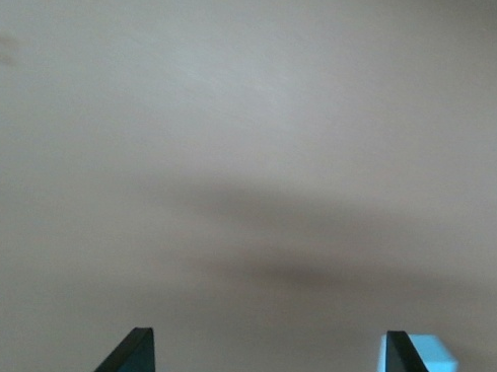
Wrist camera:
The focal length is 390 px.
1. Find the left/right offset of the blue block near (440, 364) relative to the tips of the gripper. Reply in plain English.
Centering the tool tip on the blue block near (440, 364) calls for a sideways translation of 6.7 in right.
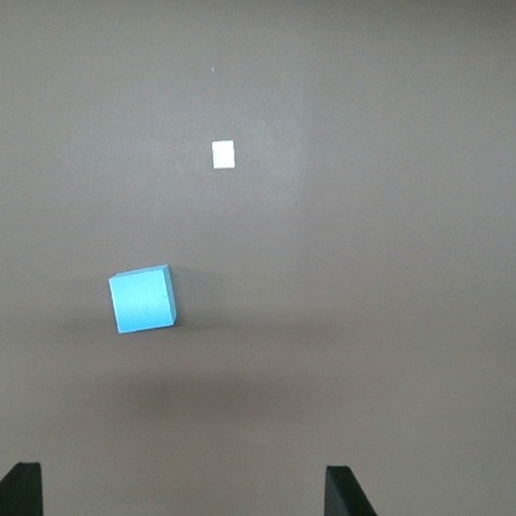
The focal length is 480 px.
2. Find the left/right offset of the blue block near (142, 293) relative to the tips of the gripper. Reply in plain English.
Centering the tool tip on the blue block near (142, 293) calls for a sideways translation of 2.8 in left.
